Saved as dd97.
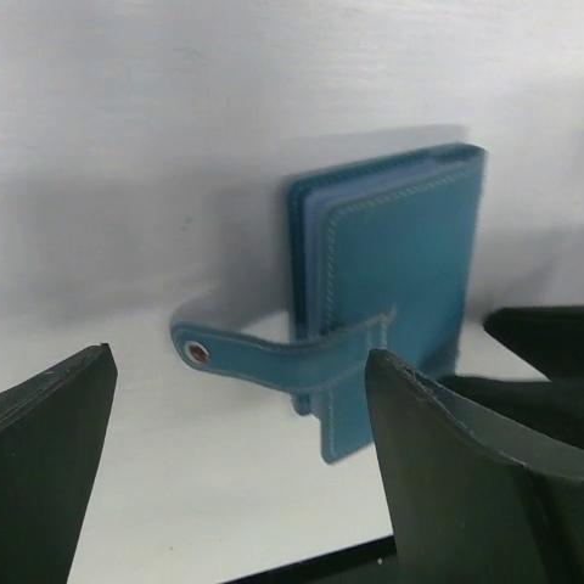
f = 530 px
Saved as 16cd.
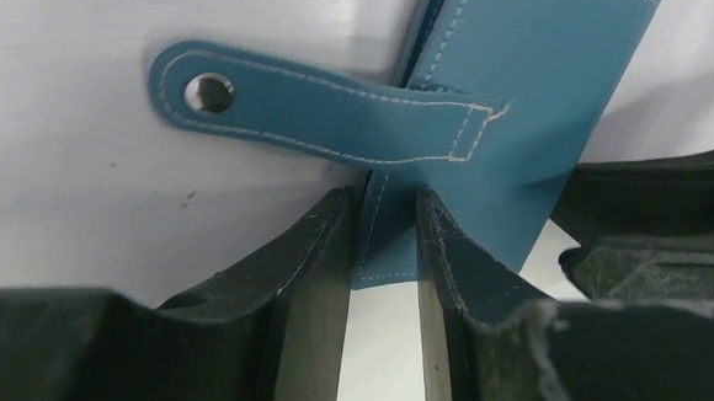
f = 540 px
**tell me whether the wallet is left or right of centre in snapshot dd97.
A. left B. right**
B. right

